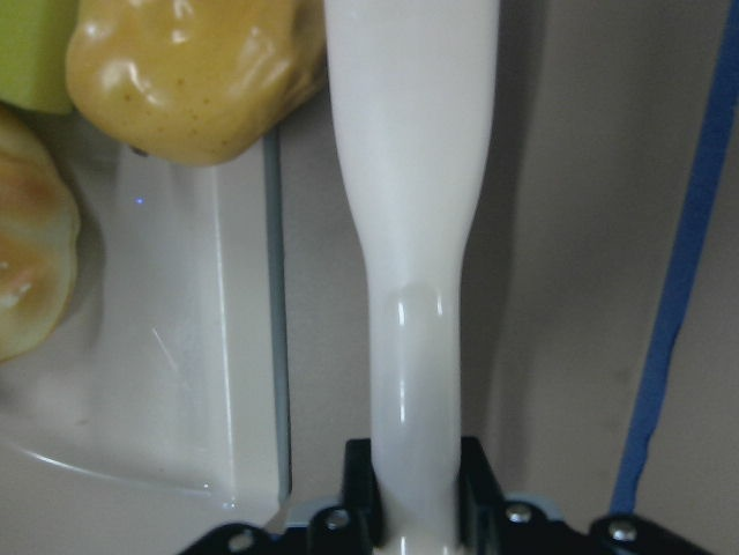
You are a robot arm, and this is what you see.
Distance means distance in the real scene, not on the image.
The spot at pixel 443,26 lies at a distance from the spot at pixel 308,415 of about 145 mm.
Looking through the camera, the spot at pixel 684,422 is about 195 mm away.
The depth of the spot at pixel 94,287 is 197 mm.
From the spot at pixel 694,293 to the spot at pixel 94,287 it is 214 mm.
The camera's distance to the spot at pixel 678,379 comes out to 192 mm.
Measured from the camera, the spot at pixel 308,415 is 204 mm away.
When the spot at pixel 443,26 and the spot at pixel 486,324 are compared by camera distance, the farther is the spot at pixel 486,324.
